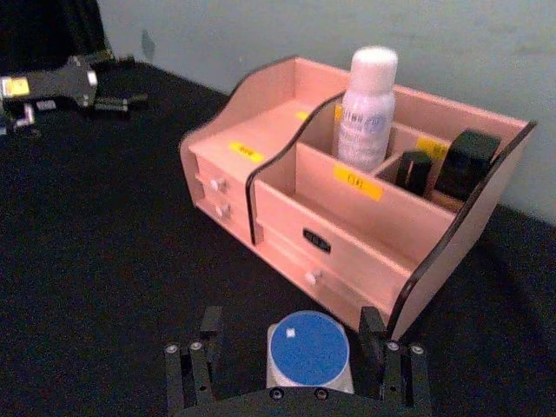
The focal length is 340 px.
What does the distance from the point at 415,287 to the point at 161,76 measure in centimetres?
75.3

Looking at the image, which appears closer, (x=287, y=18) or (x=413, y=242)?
(x=413, y=242)

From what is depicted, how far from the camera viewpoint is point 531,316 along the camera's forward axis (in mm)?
297

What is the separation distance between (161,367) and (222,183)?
183 mm

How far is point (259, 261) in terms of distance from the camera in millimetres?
362

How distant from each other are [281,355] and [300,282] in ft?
0.366

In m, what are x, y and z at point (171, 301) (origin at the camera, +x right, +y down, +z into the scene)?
(-0.100, 0.089, 0.328)

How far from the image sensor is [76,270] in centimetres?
36.0

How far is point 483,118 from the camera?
0.303 metres

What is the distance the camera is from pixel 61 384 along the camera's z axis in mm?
272

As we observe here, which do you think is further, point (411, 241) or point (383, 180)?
point (383, 180)

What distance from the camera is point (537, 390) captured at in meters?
0.254

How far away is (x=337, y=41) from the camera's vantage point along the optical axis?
1.543 ft

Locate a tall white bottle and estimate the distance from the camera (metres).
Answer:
(367,109), 0.275 metres

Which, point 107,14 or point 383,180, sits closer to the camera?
point 383,180

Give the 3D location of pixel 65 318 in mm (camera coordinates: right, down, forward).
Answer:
(-197, 103, 317)

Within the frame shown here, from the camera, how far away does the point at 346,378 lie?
225 millimetres

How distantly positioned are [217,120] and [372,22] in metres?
0.231

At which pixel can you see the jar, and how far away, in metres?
(309,349), 0.226 metres
